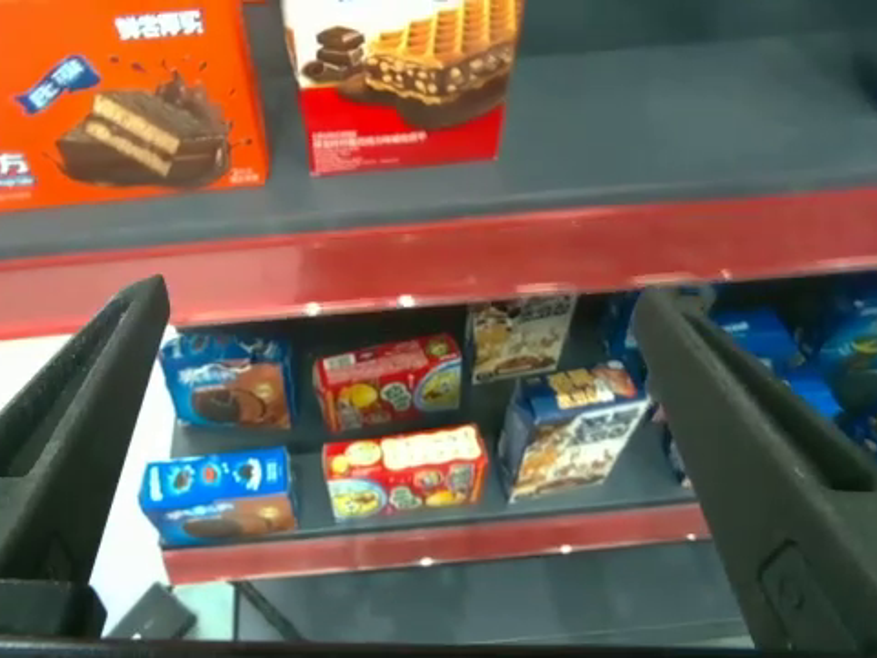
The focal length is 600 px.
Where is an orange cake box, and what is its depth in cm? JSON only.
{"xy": [37, 103], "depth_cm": 23.9}
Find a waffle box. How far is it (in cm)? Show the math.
Position in the image: (402, 64)
Opposite edges: (300, 87), (507, 87)
Size in the image = 507 - 300 = 207 px
Real size ~ 9.0 cm
Distance = focal length * real size / size in the image = 600 * 9.0 / 207 = 26.1 cm
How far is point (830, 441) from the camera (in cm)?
8.4
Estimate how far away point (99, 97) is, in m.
0.240
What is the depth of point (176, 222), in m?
0.269
